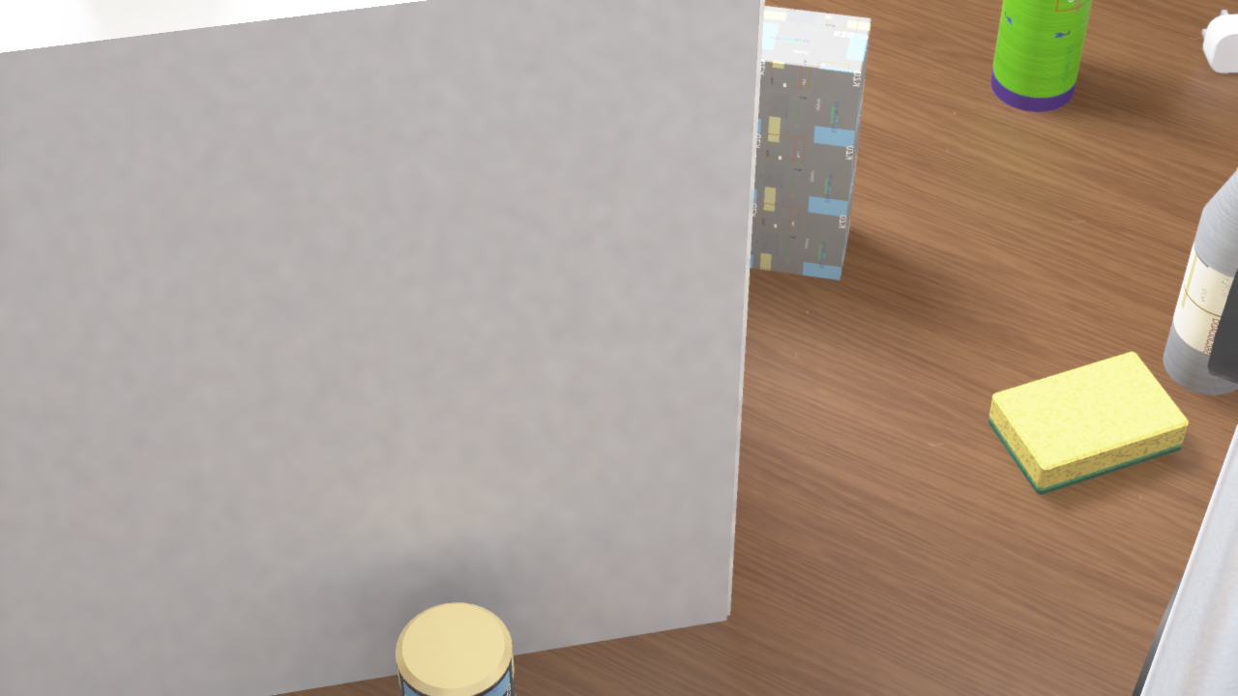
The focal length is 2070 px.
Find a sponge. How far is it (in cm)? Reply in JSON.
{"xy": [1087, 422], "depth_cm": 140.3}
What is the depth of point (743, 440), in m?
1.433
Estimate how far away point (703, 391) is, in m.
1.163
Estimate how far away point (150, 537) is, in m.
1.161
